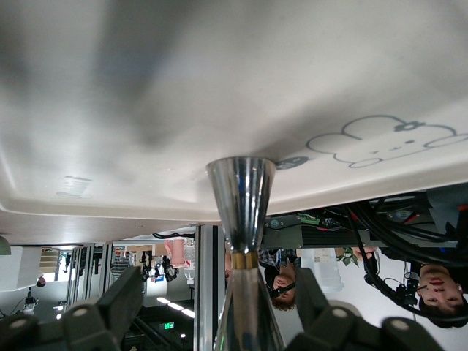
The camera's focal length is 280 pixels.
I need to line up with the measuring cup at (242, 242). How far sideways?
Roughly 0.014 meters right for the measuring cup at (242, 242).
